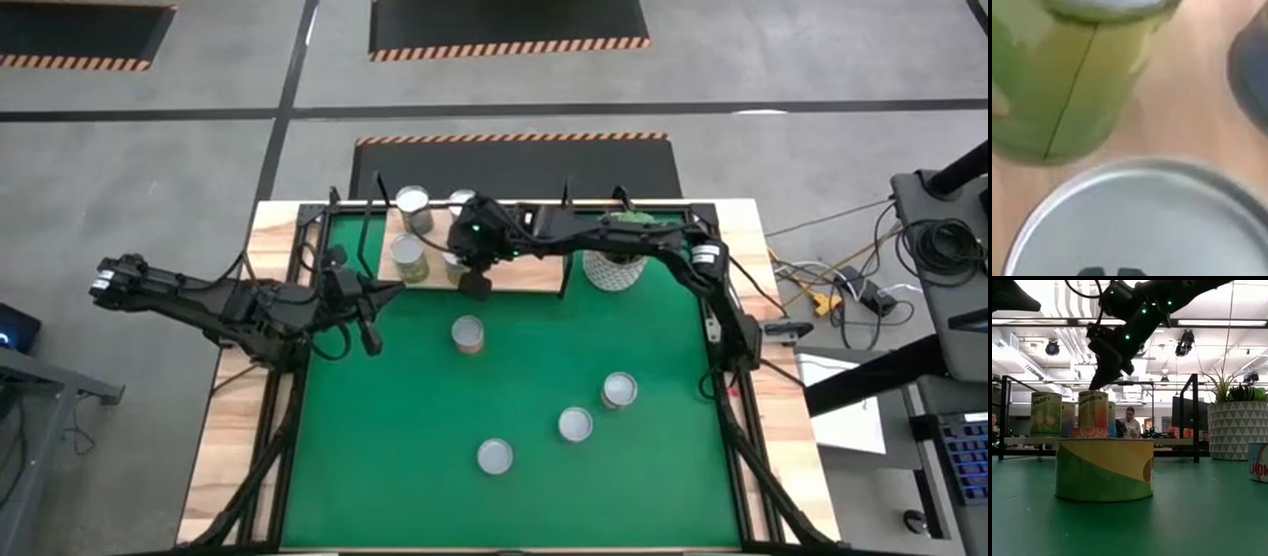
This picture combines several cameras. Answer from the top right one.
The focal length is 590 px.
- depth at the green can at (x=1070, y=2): 15 cm
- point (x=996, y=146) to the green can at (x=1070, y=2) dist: 9 cm
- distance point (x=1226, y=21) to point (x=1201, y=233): 18 cm
